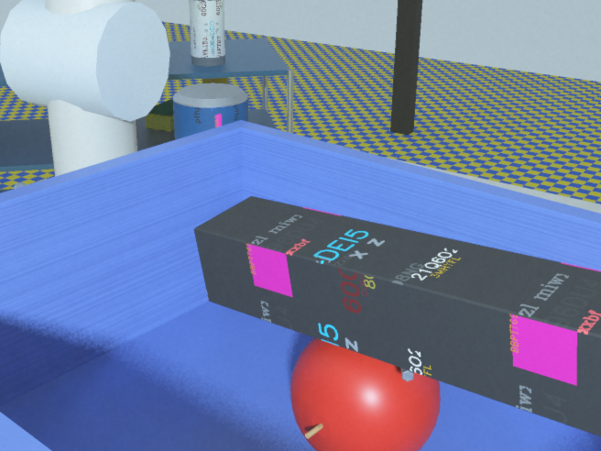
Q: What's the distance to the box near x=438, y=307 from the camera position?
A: The picture puts the box near x=438, y=307 at a depth of 12.7 inches.
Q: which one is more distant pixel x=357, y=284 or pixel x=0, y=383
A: Given pixel x=357, y=284 and pixel x=0, y=383, the farther one from the lens is pixel x=0, y=383.
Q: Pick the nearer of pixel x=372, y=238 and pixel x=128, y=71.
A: Of pixel x=372, y=238 and pixel x=128, y=71, the shallower in depth is pixel x=372, y=238.
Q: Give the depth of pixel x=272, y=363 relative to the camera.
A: Pixel x=272, y=363 lies at roughly 19.6 inches from the camera.
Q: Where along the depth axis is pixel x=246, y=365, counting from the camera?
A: The camera sees pixel x=246, y=365 at a depth of 19.5 inches.
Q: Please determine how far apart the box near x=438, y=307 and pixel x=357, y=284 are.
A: The actual distance between the box near x=438, y=307 and pixel x=357, y=284 is close to 1.5 inches.
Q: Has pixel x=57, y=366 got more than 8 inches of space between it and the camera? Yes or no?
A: yes
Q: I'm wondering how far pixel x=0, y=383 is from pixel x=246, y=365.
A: In the real scene, pixel x=246, y=365 and pixel x=0, y=383 are separated by 5.6 inches, point to point.
